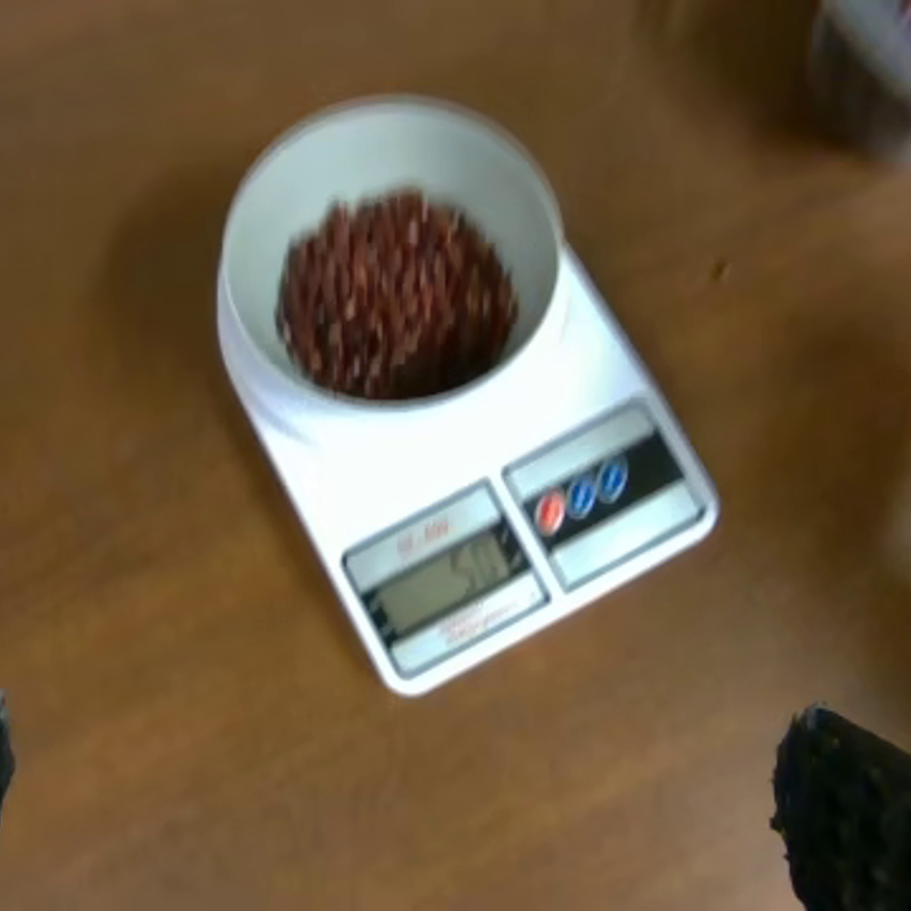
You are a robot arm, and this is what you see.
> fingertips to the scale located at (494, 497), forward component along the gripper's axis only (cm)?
22.2cm or so.
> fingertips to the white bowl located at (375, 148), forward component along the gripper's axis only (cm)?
26.7cm or so.
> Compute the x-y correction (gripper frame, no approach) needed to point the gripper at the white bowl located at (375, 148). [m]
The gripper should go 0.013m left and 0.040m up.
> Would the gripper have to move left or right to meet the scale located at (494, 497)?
The scale located at (494, 497)? right.
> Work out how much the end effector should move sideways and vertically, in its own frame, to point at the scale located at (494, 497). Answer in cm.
You'd move 3.5cm right and 8.9cm down.
